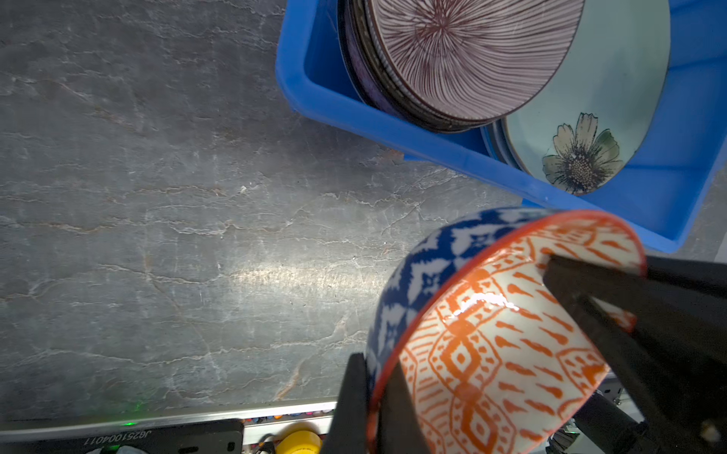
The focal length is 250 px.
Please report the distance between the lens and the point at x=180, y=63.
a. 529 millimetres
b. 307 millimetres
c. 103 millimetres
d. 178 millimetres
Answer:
d. 178 millimetres
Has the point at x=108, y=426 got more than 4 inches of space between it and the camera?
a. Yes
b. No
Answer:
a. Yes
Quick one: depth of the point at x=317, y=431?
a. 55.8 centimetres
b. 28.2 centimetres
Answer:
b. 28.2 centimetres
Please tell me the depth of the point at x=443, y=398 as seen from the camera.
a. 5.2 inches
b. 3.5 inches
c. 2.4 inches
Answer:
a. 5.2 inches
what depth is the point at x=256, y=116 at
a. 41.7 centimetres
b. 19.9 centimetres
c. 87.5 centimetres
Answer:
b. 19.9 centimetres
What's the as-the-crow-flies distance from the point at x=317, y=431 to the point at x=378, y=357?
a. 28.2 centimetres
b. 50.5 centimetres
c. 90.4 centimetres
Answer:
a. 28.2 centimetres
